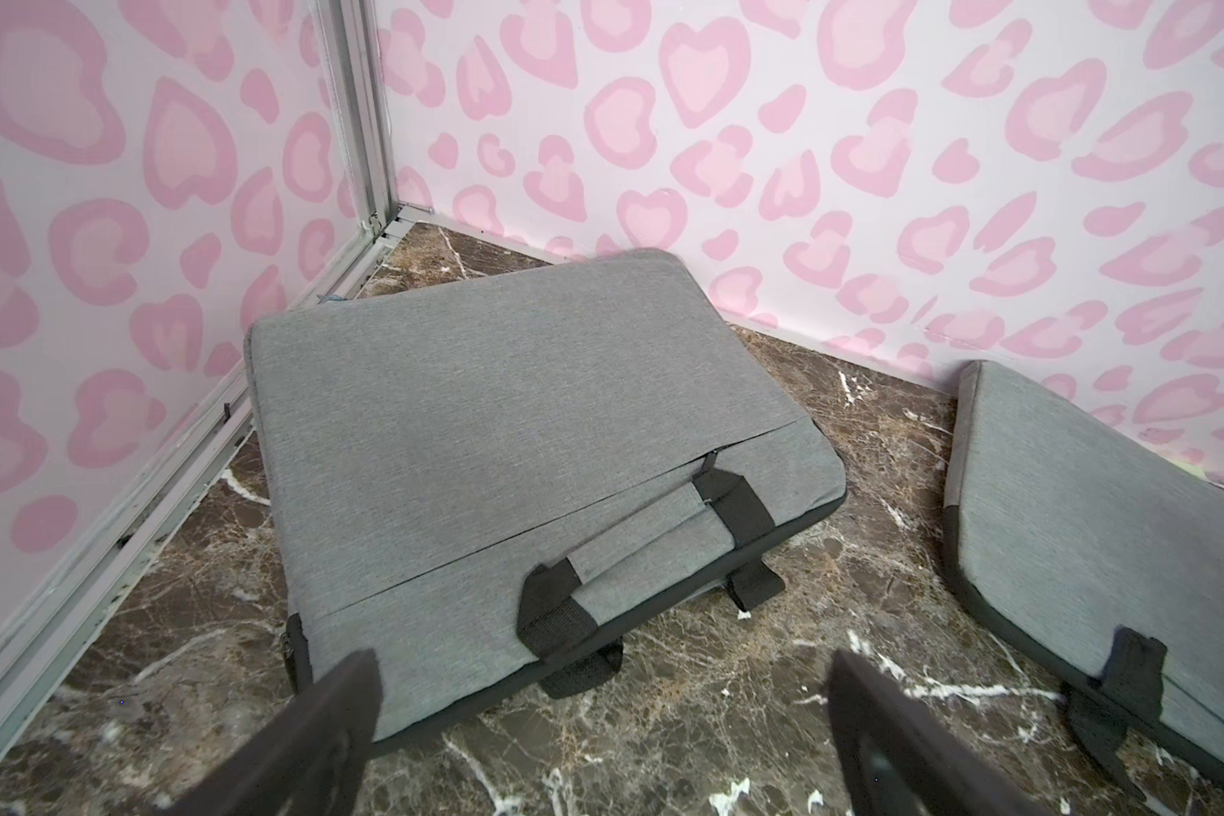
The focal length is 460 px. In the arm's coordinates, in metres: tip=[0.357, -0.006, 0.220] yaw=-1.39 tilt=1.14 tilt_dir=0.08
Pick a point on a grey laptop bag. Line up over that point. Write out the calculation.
Grey laptop bag: at (541, 457)
Going straight down, the gripper lands at: (517, 750)
Error right in the picture ≈ -0.005 m, ignoring height (the point only appears right of the landing spot because of the viewpoint)
Error up in the picture ≈ 0.154 m
Picture right, in the arm's axes = (cos(yaw), sin(yaw)) = (cos(-1.39), sin(-1.39)) = (0.180, -0.984)
Picture up, in the arm's axes = (-sin(yaw), cos(yaw)) = (0.984, 0.180)
Move = error right × picture right + error up × picture up = -0.005 × (0.180, -0.984) + 0.154 × (0.984, 0.180) = (0.151, 0.033) m
New position = tip + move = (0.357, -0.006) + (0.151, 0.033) = (0.508, 0.027) m
Length of the move = √(0.151² + 0.033²) = 0.155 m
Already lined up (within 0.02 m)? 0.155 ≥ 0.02, so no
